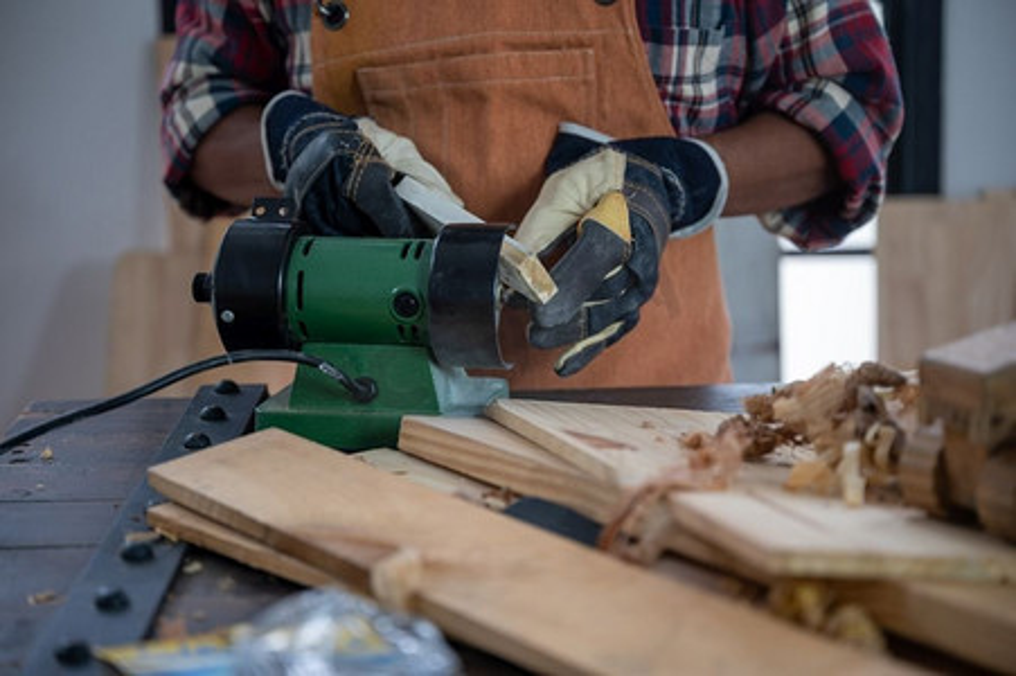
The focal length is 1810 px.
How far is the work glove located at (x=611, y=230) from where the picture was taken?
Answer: About 4.5 feet.
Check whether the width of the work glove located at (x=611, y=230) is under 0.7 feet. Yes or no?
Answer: Yes.
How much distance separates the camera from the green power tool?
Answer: About 4.3 feet.
